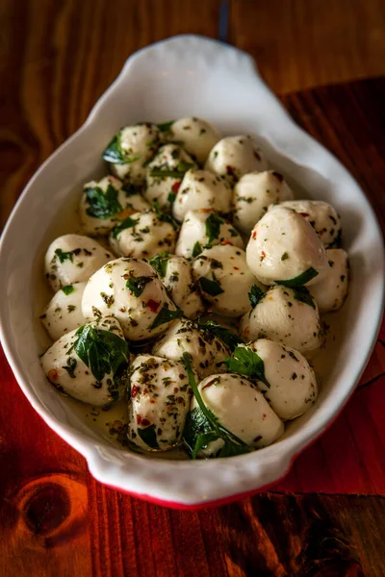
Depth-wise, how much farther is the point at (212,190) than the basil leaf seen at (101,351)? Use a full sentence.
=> Depth-wise, the point at (212,190) exceeds the basil leaf seen at (101,351) by 5.6 centimeters.
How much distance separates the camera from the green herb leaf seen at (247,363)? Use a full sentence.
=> In this image, the depth of the green herb leaf seen at (247,363) is roughly 32.9 centimeters.
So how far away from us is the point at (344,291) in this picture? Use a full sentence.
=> The camera is separated from the point at (344,291) by 36.8 centimeters.
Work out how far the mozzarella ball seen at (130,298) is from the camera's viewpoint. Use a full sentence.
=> From the viewpoint of this photo, the mozzarella ball seen at (130,298) is 33.8 centimeters away.
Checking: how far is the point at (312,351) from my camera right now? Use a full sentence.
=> The point at (312,351) lies at roughly 35.9 centimeters from the camera.
